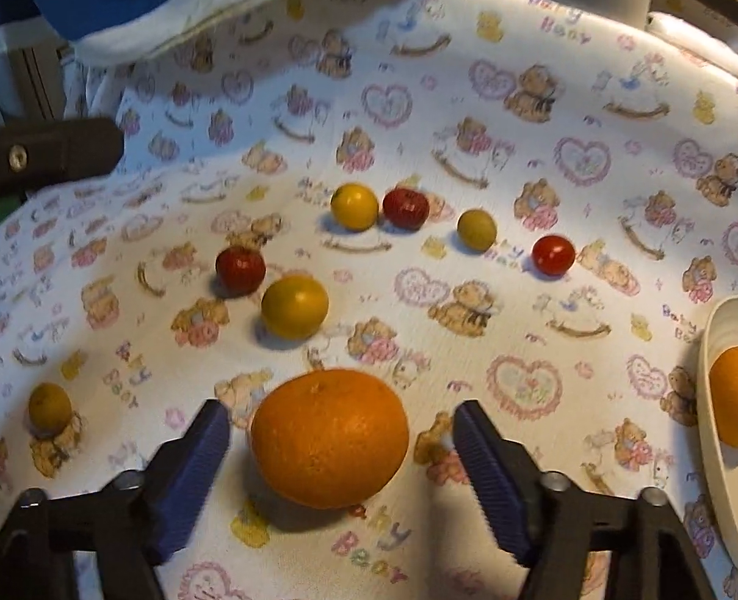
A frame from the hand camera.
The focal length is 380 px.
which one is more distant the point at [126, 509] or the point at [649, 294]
point at [649, 294]
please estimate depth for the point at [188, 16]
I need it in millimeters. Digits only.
176
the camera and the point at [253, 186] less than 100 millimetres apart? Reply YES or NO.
NO
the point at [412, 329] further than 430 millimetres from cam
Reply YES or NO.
NO
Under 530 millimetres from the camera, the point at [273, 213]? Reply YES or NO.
YES
